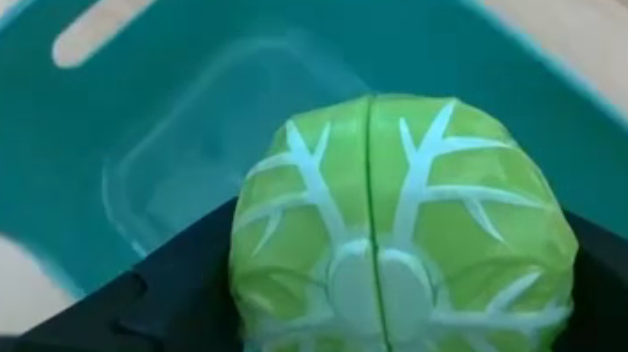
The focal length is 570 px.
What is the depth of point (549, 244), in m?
0.078
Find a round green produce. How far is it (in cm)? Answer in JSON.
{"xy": [404, 252], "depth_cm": 7.5}
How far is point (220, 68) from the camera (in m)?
0.177
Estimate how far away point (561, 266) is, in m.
0.079
